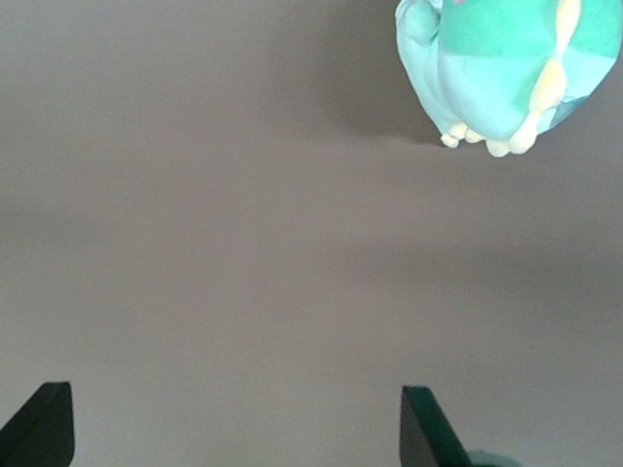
For the TCP to aim directly at the green plush toy located at [504, 51], the required in-plane correction is 14.0 cm right and 12.4 cm up.
Measured along the approach axis, the fingertips are short of the green plush toy located at [504, 51] by 16.5 cm.
